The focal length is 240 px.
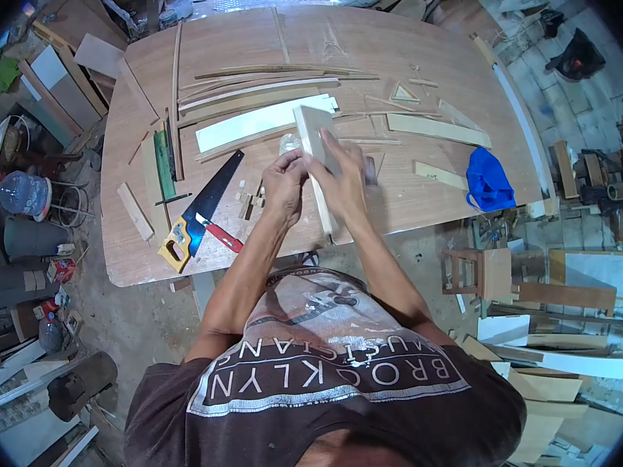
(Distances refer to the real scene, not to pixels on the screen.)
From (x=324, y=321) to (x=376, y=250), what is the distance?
0.14 m

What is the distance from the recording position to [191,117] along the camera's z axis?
0.68m

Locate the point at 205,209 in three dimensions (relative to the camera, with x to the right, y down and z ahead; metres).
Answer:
(-0.322, -0.074, 0.675)

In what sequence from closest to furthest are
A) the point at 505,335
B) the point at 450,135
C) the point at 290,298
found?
the point at 290,298, the point at 450,135, the point at 505,335

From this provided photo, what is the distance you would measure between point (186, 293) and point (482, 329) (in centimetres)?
240.1

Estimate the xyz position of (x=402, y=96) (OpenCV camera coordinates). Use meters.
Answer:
(0.363, -0.552, 0.796)

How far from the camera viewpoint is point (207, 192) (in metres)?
0.68

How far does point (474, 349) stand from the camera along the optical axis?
1.54 metres

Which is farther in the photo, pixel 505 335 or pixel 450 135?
pixel 505 335

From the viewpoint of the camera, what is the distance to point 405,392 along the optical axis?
0.549 ft

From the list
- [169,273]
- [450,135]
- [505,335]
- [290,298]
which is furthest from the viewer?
[505,335]

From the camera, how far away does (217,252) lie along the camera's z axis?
0.68 meters

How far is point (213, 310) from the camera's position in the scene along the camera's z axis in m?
0.35

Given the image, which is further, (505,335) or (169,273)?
(505,335)

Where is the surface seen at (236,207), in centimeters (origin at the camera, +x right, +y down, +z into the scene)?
(-22.5, -7.9, 69.4)

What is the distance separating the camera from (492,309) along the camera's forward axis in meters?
1.55

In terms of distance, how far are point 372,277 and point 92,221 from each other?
2.00 m

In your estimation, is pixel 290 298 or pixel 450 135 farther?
pixel 450 135

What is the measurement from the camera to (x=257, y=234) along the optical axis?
0.36m

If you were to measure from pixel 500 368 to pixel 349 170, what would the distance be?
7.050ft

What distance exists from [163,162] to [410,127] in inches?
34.90

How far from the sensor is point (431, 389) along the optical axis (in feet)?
0.55

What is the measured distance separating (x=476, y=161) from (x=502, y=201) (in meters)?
0.19
